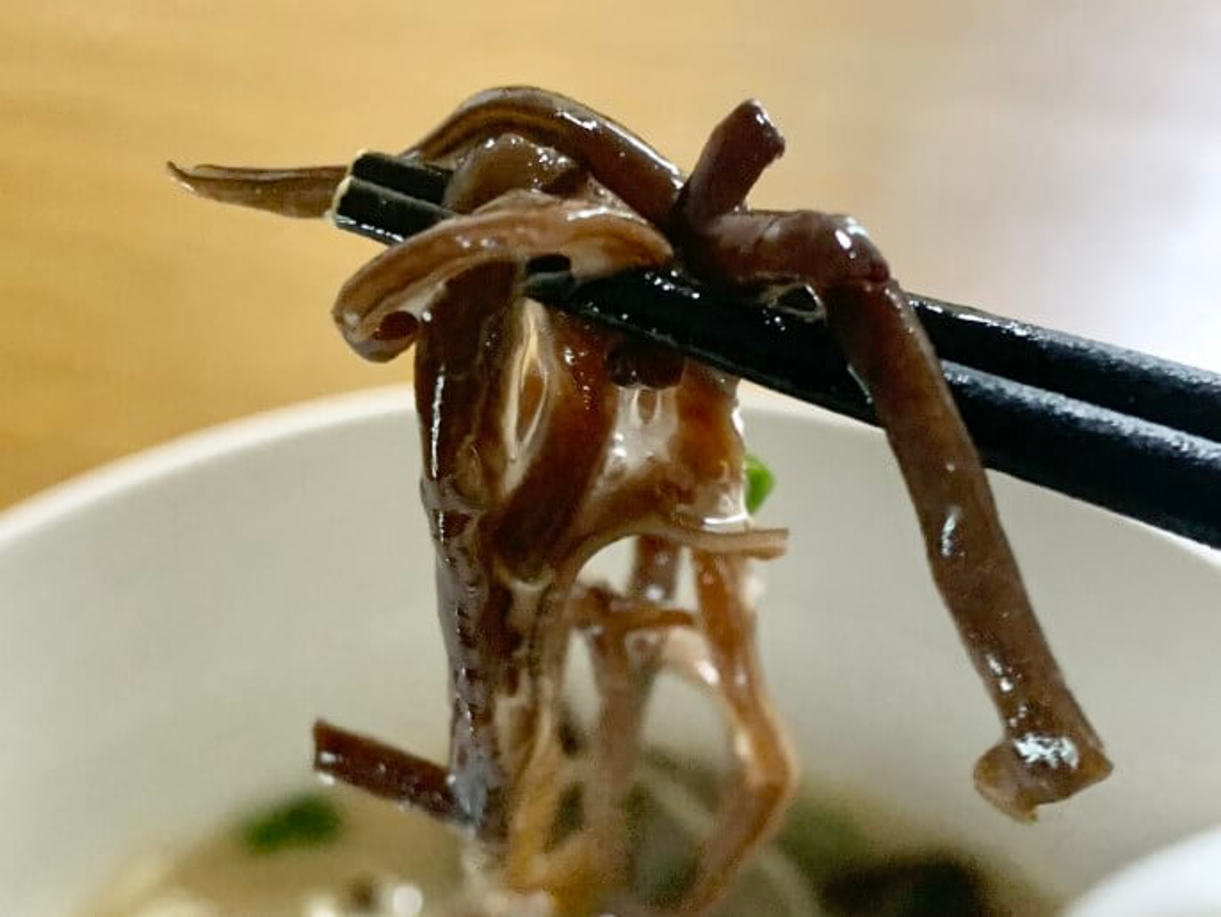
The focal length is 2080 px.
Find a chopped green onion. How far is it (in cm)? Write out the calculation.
Position in the image: (292, 825)
Opposite edges: (242, 835), (339, 814)
Apparent span = sqrt((339 - 242)^2 + (835 - 814)^2) = 99 px
Physical span ≈ 1.0 cm
Depth = focal length * physical span / apparent span = 2080 * 1.0 / 99 = 21.0 cm
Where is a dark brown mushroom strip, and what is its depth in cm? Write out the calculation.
Position in the image: (919, 451)
Opposite edges: (732, 114), (1079, 787)
Apparent span = sqrt((1079 - 732)^2 + (787 - 114)^2) = 757 px
Physical span ≈ 4.6 cm
Depth = focal length * physical span / apparent span = 2080 * 4.6 / 757 = 12.6 cm
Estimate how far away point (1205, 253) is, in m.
0.259
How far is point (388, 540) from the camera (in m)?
0.215
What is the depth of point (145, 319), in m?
0.242
